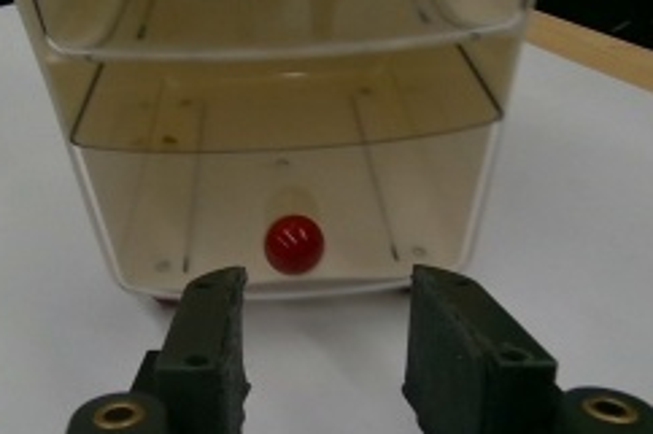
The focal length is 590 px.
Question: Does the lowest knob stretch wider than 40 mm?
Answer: No

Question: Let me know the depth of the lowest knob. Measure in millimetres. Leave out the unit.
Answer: 168

